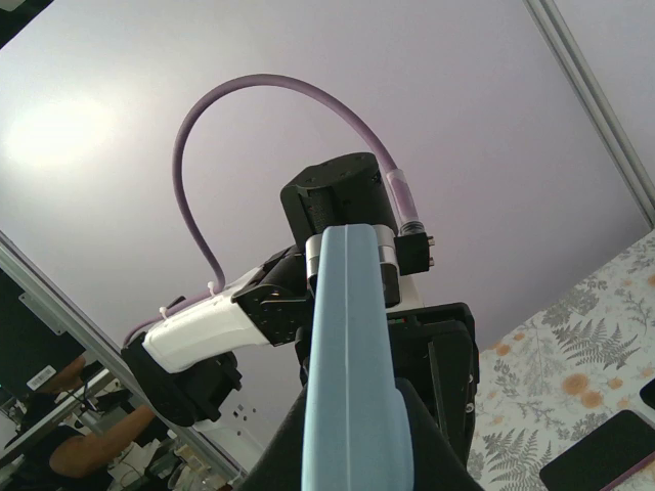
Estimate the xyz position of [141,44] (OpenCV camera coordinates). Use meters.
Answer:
(-0.307, -0.334, 0.749)

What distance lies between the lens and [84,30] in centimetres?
74.2

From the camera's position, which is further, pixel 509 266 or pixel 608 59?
pixel 509 266

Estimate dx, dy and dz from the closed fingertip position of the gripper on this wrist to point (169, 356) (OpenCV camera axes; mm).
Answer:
(-174, 83, 379)

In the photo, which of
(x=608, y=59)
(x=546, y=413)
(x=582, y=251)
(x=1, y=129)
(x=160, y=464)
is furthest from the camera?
(x=160, y=464)

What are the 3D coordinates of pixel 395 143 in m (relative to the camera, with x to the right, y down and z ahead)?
(0.125, -0.186, 0.798)

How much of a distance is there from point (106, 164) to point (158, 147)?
0.312ft

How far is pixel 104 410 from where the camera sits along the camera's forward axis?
3.380ft

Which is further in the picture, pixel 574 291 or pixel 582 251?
pixel 582 251

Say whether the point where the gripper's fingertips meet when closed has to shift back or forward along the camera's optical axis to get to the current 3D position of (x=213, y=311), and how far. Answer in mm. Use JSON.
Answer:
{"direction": "forward", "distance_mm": 316}

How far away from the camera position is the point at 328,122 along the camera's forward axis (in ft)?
2.576

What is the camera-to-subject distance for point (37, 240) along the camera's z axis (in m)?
0.826

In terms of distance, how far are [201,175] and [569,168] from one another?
0.693m

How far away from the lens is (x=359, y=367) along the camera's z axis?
7.9 centimetres

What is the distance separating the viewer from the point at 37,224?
81.8 centimetres

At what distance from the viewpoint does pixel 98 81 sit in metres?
0.761

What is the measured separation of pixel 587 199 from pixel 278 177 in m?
0.603

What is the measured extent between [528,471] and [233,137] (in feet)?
2.585

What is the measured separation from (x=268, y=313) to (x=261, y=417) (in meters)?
0.286

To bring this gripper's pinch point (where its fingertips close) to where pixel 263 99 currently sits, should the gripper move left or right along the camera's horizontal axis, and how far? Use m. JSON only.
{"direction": "left", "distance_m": 0.118}

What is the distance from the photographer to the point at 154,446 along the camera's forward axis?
143.9cm

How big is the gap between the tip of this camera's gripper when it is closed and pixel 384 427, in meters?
0.026

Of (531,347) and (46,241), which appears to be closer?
(531,347)

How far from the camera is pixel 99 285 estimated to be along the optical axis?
2.790ft

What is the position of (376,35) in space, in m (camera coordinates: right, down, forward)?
(0.085, -0.362, 0.754)

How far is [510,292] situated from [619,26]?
49.6 centimetres

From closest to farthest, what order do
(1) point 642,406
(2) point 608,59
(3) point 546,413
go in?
(1) point 642,406, (3) point 546,413, (2) point 608,59
